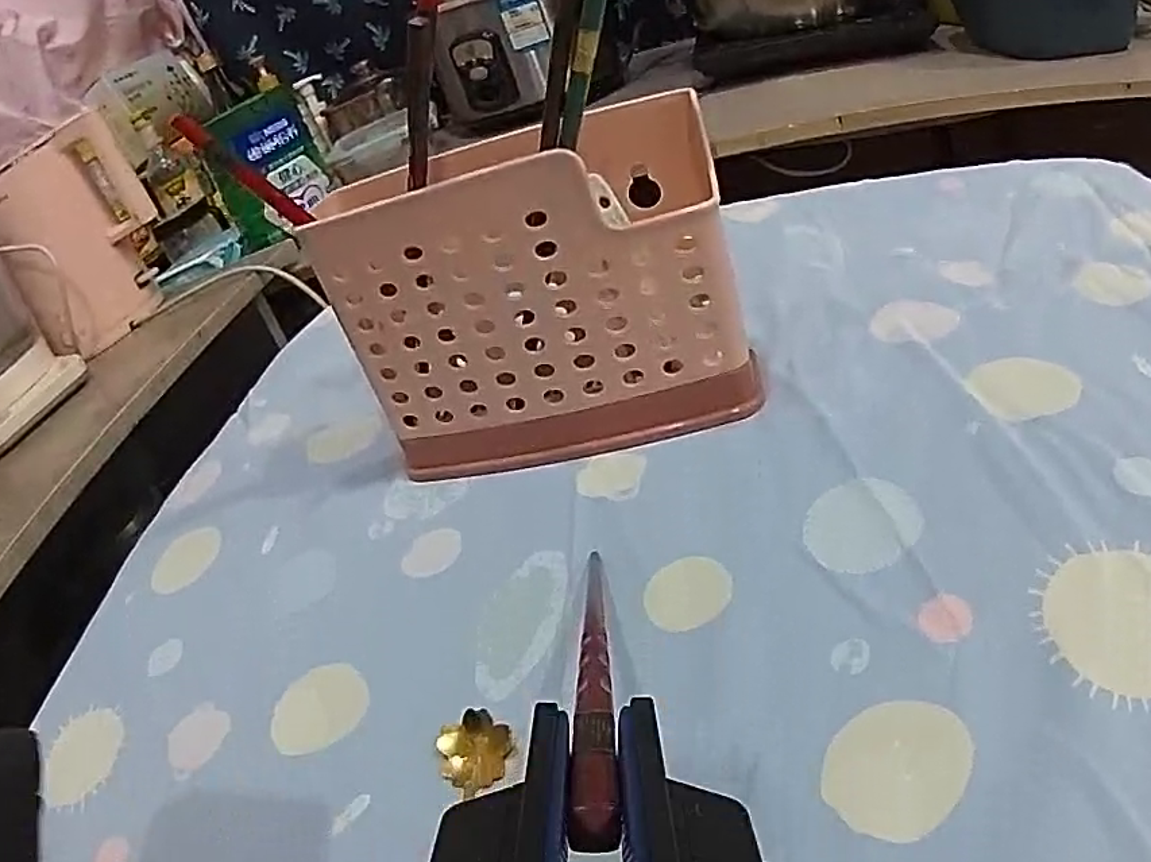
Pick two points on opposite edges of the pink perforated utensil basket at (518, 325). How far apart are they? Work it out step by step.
Actual span ~ 15.9 cm
Edges: (490, 140), (572, 458)
Apparent span = sqrt((572 - 490)**2 + (458 - 140)**2) = 328 px
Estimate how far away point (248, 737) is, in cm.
32.2
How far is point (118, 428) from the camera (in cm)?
57.2
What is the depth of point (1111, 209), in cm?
44.2
